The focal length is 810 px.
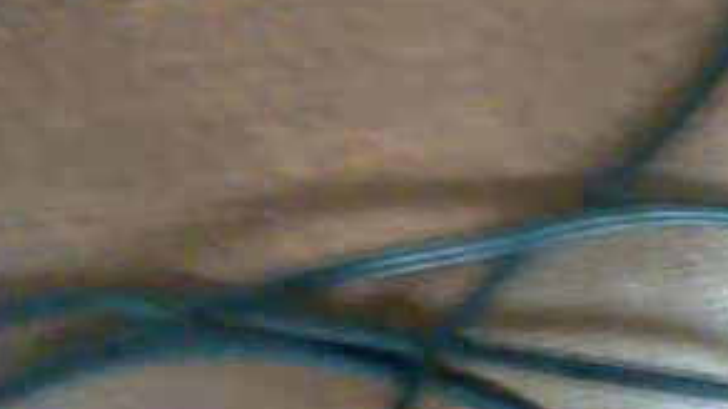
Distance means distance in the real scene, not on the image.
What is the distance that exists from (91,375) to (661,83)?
8.8cm

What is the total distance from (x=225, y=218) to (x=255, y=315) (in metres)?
0.014

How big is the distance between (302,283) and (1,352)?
41mm

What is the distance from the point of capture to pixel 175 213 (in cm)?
11.3

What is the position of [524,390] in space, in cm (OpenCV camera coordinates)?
(2.3, 2.6, 11.1)

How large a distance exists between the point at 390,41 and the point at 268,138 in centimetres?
2.1

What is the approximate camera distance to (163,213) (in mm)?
113

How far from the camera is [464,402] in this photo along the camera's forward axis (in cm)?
11.1

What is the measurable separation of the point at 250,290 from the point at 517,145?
4.2 cm

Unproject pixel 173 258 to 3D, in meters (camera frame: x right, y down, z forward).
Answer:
(-0.025, 0.007, 0.112)

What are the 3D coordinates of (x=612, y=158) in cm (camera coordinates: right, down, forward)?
(3.5, -0.7, 11.2)

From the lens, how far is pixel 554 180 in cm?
11.2

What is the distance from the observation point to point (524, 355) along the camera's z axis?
111mm

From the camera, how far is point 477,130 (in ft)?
0.369

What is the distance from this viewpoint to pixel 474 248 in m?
0.112

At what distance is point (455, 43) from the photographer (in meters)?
0.113

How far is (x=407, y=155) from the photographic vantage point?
113mm
